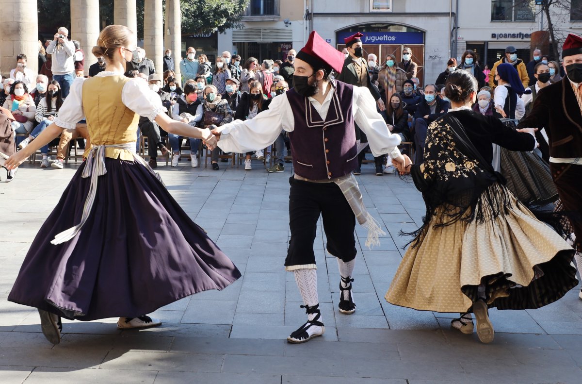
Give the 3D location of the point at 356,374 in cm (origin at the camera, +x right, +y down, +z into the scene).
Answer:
(36, 100, 392)

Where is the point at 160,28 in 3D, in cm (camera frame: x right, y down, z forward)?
(-424, -529, 2323)

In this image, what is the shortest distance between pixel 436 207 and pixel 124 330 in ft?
7.08

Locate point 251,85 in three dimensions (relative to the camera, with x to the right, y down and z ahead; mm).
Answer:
(-693, -1870, 12555)

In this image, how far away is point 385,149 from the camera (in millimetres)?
4750

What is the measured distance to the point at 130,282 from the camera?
4.05 metres

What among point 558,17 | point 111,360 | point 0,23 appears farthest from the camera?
point 558,17

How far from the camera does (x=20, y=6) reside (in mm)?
14695

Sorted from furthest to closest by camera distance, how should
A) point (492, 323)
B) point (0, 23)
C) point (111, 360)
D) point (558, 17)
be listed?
point (558, 17) > point (0, 23) > point (492, 323) > point (111, 360)

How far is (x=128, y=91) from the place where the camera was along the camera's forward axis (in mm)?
4297

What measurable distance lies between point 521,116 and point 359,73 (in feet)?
9.28

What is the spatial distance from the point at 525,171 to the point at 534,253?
3.60m

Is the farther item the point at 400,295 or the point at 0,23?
the point at 0,23

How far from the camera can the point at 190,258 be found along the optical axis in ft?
13.8

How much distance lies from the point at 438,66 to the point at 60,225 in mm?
32798

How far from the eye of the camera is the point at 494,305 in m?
4.64

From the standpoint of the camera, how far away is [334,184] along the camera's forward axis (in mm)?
4625

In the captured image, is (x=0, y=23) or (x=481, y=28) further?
(x=481, y=28)

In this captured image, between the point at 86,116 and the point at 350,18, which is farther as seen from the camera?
the point at 350,18

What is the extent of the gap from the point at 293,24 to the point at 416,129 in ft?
91.1

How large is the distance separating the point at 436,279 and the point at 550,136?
1.69 m

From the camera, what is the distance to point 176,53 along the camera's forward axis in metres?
27.1

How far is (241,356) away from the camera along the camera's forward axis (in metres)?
4.13
